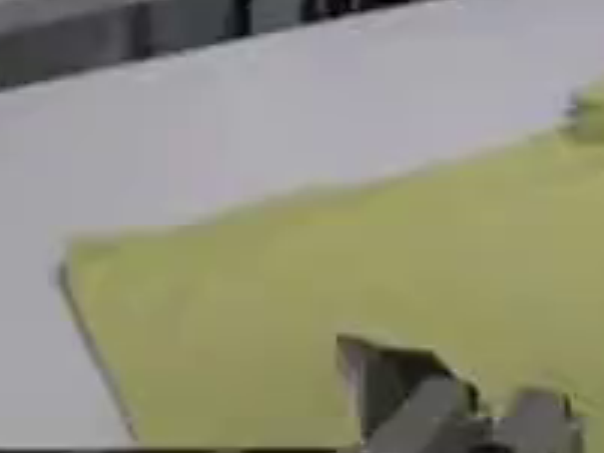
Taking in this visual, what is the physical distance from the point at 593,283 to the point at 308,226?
12.0 cm

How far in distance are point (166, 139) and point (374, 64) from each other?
156 millimetres

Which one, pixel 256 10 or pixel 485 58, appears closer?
pixel 485 58

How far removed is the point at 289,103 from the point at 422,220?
0.158 m

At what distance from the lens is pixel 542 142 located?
0.531m

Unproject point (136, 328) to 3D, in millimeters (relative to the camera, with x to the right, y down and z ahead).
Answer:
(-67, 41, 401)

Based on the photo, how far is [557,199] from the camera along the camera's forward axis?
0.480 metres

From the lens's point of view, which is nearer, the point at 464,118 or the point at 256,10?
the point at 464,118

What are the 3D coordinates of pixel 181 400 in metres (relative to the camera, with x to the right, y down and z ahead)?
(-0.044, 0.062, 0.361)

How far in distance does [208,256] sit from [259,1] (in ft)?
3.642

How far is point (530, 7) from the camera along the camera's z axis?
72.3 cm

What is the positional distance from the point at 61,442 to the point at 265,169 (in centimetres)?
21.9

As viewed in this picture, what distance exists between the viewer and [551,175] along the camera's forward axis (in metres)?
0.501

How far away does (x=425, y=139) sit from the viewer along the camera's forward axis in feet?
1.785

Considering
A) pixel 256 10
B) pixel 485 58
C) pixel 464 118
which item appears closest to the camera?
pixel 464 118

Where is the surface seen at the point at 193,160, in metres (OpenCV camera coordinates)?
(-0.059, -0.036, 0.536)

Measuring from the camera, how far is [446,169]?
510mm

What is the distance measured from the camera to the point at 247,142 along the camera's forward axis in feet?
1.811

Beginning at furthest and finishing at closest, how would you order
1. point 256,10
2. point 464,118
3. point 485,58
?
point 256,10 > point 485,58 > point 464,118

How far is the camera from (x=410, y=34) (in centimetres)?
69.1

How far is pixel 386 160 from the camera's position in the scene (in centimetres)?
52.5

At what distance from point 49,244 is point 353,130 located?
18.5cm
